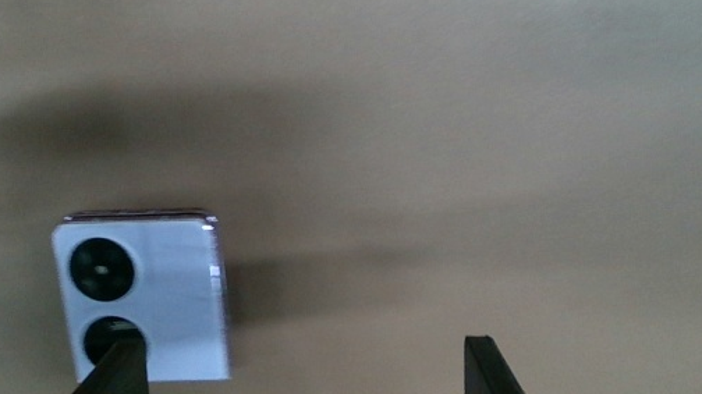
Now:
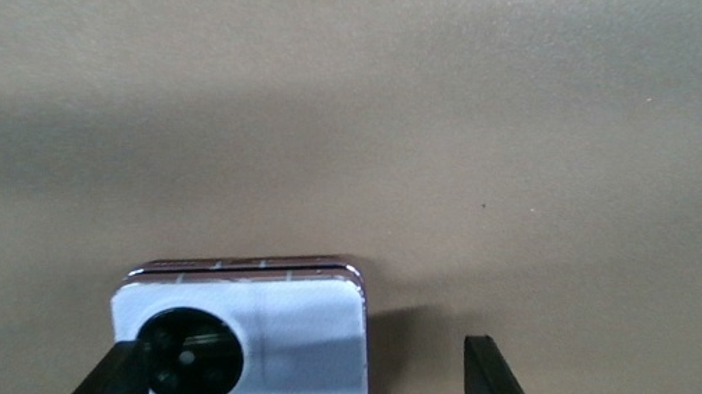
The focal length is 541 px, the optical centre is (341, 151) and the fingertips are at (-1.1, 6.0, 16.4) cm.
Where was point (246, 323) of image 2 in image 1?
[138, 248]
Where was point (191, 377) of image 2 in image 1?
[104, 283]
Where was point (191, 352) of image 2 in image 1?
[104, 266]
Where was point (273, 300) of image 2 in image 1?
[156, 233]
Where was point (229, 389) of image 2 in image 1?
[129, 291]
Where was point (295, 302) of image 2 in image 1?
[170, 235]
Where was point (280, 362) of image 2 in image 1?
[162, 274]
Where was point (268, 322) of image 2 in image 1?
[153, 248]
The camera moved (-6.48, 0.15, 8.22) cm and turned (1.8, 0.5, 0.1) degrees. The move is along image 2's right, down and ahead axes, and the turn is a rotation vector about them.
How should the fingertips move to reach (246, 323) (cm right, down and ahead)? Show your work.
In image 1: (138, 248)
Lens distortion: small
Without the rotation = (138, 248) rotated by (-1.8, -0.5, -0.1) degrees = (132, 266)
Parallax in x = 132 − 246 = -114 px
Pixels from centre = 132 − 341 = -209 px
Depth = (focal length × move right − pixels from centre × move ahead) ÷ parallax = (541 × (-6.48) − (-209) × 8.22) ÷ (-114) = (-3505.68 − (-1717.98)) ÷ (-114) = -1787.7 ÷ (-114) = 15.7 cm
Right of the camera = (x − centre x) × depth ÷ focal length = (246 − 341) × 15.7 ÷ 541 = -2.8 cm
Down from the camera = (y − centre y) × depth ÷ focal length = (323 − 151) × 15.7 ÷ 541 = 5.0 cm
Offset = (right, down, depth) − fingertips = (-2.8, 5.0, 15.7) − (-1.1, 6.0, 16.4) = (-1.7, -1.0, -0.7) cm
Is that point where the fingertips would close? maybe
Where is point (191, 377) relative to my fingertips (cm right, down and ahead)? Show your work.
In image 1: (104, 283)
Lens distortion: small
Without the rotation = (104, 283) rotated by (-1.8, -0.5, -0.1) degrees = (97, 302)
Parallax in x = 97 − 191 = -94 px
Pixels from centre = 97 − 341 = -244 px
Depth = (focal length × move right − pixels from centre × move ahead) ÷ parallax = (541 × (-6.48) − (-244) × 8.22) ÷ (-94) = (-3505.68 − (-2005.68)) ÷ (-94) = -1500 ÷ (-94) = 16.0 cm
Right of the camera = (x − centre x) × depth ÷ focal length = (191 − 341) × 16.0 ÷ 541 = -4.4 cm
Down from the camera = (y − centre y) × depth ÷ focal length = (377 − 151) × 16.0 ÷ 541 = 6.7 cm
Offset = (right, down, depth) − fingertips = (-4.4, 6.7, 16.0) − (-1.1, 6.0, 16.4) = (-3.3, 0.7, -0.4) cm
Is that point where the fingertips would close? maybe
